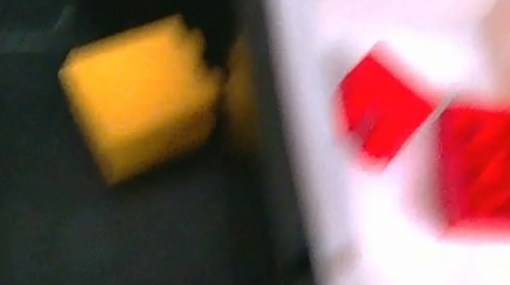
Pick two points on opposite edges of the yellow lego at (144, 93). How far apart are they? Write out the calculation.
Physical size: about 4.4 cm
Edge pixels: (122, 35), (169, 158)
Size in pixels = sqrt((169 - 122)^2 + (158 - 35)^2) = 132 px
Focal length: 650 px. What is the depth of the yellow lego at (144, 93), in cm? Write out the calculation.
Depth = focal length * physical size / size in pixels = 650 * 4.4 / 132 = 21.7 cm
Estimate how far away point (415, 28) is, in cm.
27.3
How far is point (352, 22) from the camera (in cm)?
26.3
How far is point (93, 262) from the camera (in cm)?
21.8
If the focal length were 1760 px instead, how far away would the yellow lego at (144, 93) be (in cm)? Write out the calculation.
Depth = focal length * physical size / size in pixels = 1760 * 4.4 / 132 = 58.7 cm
